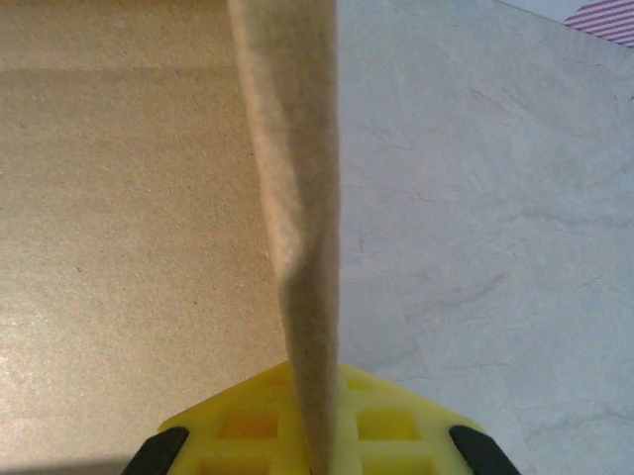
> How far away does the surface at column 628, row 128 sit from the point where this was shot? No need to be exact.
37 centimetres.
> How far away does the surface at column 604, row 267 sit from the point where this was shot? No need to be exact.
34 centimetres.
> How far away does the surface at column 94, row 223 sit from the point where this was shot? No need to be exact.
13 centimetres.
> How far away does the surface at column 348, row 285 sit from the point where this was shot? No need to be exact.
28 centimetres.
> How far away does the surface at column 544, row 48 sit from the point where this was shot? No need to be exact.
35 centimetres.
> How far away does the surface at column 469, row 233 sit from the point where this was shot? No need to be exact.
31 centimetres.
